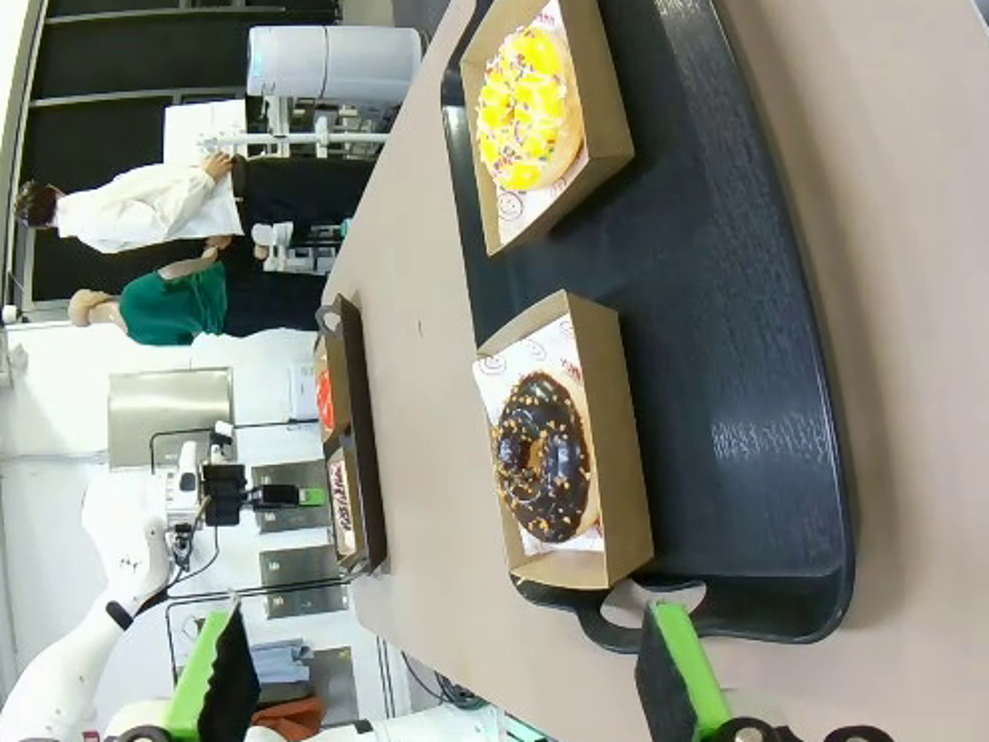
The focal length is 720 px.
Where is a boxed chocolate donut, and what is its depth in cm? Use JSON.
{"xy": [553, 383], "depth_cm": 35.9}
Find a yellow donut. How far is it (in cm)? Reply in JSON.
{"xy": [527, 110], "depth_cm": 35.5}
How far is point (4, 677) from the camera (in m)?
3.424
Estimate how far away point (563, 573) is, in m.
0.360
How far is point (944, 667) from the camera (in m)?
0.183
